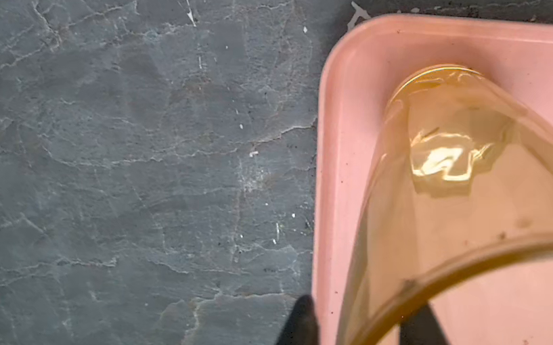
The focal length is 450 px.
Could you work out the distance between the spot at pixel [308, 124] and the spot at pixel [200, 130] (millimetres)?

roughly 54 millimetres

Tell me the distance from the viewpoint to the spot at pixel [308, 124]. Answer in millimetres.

roughly 220 millimetres

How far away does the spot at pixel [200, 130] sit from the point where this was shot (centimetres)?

roughly 23.5 centimetres

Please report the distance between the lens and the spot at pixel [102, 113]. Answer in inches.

roughly 9.6 inches

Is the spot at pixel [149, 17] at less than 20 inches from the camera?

yep

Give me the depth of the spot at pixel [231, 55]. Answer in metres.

roughly 0.214 metres

